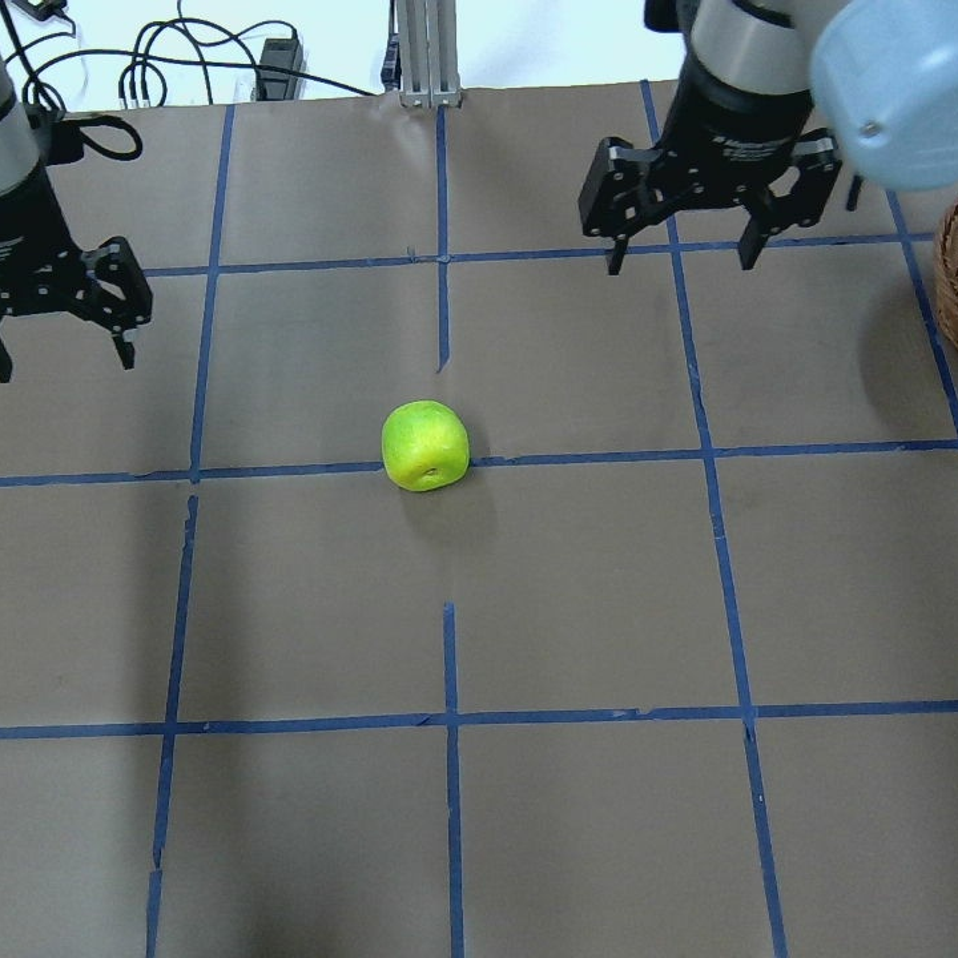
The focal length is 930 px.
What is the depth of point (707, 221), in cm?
98.2
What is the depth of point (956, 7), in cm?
31.0
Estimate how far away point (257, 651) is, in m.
0.823
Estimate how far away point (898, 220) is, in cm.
97.2
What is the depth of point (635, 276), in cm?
95.7
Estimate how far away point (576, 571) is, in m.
0.834
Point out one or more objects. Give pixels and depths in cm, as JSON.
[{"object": "aluminium frame post", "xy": [427, 28], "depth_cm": 96.7}]
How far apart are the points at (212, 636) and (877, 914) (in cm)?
58.1
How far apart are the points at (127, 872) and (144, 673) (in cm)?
16.0
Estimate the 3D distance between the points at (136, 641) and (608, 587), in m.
0.424
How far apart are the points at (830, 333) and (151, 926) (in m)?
0.812
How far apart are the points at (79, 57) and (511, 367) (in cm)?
77.5
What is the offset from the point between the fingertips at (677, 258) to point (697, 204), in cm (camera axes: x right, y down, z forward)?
-0.6, -1.8, -6.8
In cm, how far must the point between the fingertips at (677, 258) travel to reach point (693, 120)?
15.0
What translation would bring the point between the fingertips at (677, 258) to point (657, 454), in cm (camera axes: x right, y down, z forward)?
4.5, 12.9, 23.4
